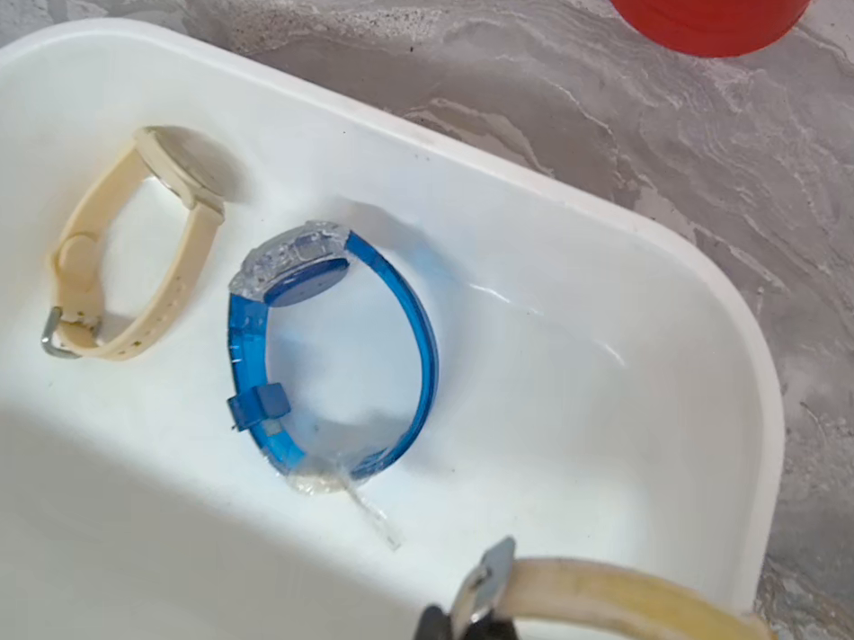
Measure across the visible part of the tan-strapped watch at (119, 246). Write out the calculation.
Physical span ≈ 4.8 cm
Edge pixels: (68, 220), (194, 285)
Span in the image = √((194 - 68)² + (285 - 220)²) = 142 px
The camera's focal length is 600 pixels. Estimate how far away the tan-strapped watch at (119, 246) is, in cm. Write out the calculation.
Depth = focal length × physical span / span in the image = 600 × 4.8 / 142 = 20.3 cm
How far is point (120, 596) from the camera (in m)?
0.19
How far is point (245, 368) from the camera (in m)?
0.20
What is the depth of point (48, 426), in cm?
21.0
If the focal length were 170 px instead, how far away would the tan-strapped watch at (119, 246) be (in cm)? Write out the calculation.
Depth = focal length × physical span / span in the image = 170 × 4.8 / 142 = 5.7 cm
